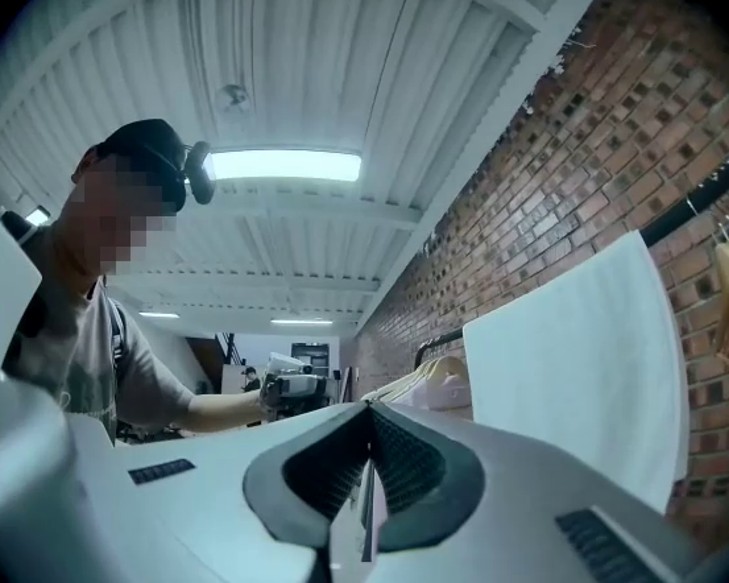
Prompt: What distance is point x=361, y=190 from the camera at?
1. 1.63 meters
2. 0.77 meters
Response: 1.

Prompt: Please compare point x=439, y=298 and point x=439, y=401 and say which is nearer to the camera.
1. point x=439, y=298
2. point x=439, y=401
Response: 2.

Prompt: Next: point x=289, y=153 or point x=261, y=330, which is closer to the camera?
1. point x=261, y=330
2. point x=289, y=153
Response: 2.

Prompt: I need to know if point x=371, y=319 is closer than 2 meters to the camera.
1. Yes
2. No
Response: 2.

Prompt: What is the depth value of point x=317, y=277?
1. 2.98 meters
2. 0.67 meters
3. 1.41 meters
Response: 1.

